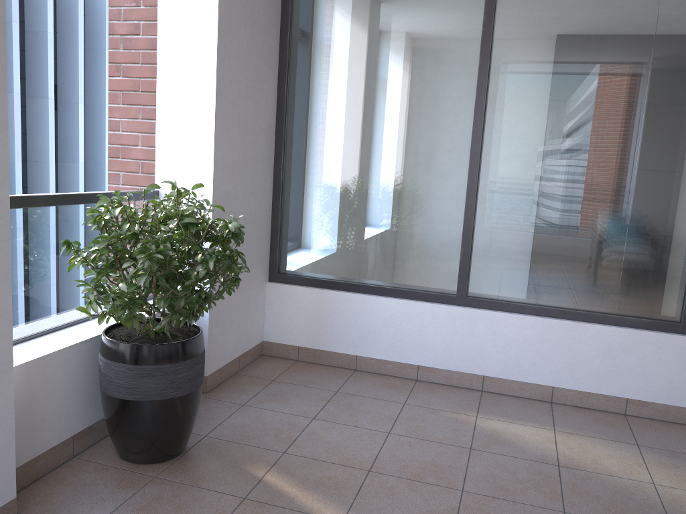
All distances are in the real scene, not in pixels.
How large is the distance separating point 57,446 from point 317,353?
5.83 ft

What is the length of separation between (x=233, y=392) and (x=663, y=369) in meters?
2.40

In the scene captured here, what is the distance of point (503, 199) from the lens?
349cm

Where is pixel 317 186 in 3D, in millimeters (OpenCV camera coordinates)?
(-161, -453, 3810)

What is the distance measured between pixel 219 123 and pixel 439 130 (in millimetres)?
1298

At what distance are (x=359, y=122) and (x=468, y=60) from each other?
0.74 m

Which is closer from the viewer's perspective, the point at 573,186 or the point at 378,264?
the point at 573,186

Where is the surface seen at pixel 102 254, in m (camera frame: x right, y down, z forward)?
(-1.01, -0.01, 2.50)

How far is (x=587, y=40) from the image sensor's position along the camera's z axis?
3252 mm

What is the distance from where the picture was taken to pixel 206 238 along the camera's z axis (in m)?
2.45

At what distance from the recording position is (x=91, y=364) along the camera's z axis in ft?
8.46

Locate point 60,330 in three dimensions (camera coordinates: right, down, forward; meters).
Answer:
(-1.25, 0.33, 2.62)

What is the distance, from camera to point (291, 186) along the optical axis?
3.86 m

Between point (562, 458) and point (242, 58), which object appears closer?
point (562, 458)

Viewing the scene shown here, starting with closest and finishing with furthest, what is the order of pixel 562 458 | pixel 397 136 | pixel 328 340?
pixel 562 458, pixel 397 136, pixel 328 340

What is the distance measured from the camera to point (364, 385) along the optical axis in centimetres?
357

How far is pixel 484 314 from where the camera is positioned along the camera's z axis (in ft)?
11.6

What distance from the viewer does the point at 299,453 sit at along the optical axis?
270 centimetres

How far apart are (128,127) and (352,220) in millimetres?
1417

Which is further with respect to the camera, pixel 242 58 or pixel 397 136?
pixel 397 136

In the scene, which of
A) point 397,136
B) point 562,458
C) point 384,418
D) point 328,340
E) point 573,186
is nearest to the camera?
point 562,458

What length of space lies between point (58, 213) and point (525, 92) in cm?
252

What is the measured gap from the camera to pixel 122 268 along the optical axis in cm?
240
